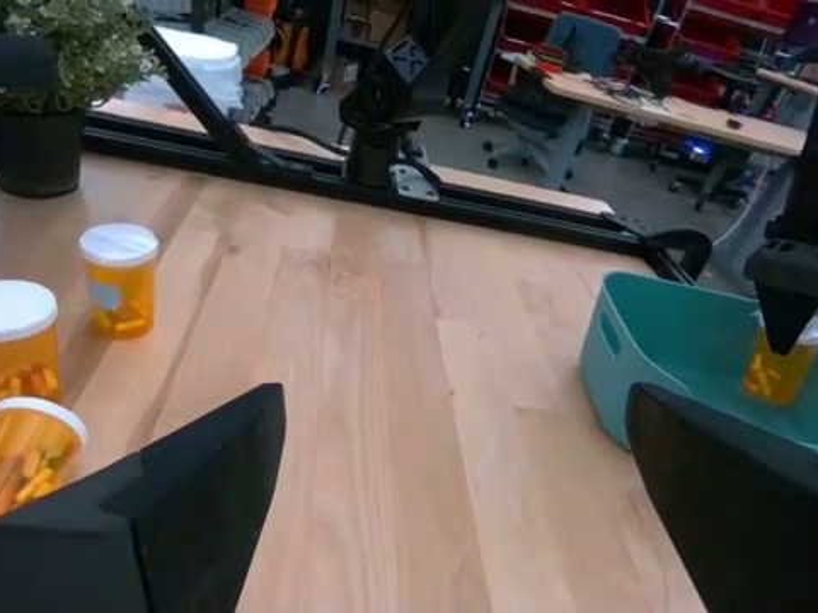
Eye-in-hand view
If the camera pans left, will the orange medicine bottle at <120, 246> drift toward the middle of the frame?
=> Yes.
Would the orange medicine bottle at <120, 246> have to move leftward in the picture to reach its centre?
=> No.
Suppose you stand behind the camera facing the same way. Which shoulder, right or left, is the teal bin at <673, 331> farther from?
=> Left.
